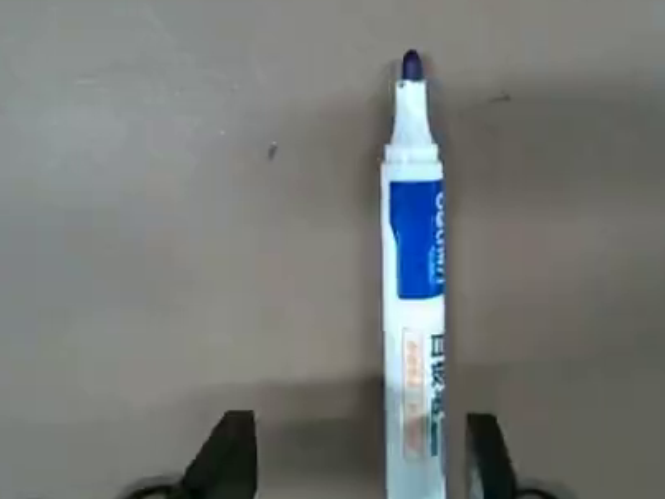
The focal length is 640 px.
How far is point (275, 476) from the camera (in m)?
0.174
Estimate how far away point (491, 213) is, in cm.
16.2
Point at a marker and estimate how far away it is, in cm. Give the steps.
Position in the image: (413, 175)
Endpoints: (385, 322), (444, 321)
Size in pixels = √((444 − 385)² + (322 − 321)²) = 59 px
True size ≈ 1.4 cm
Depth = focal length × true size ÷ size in pixels = 640 × 1.4 ÷ 59 = 15.2 cm
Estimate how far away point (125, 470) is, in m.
0.174
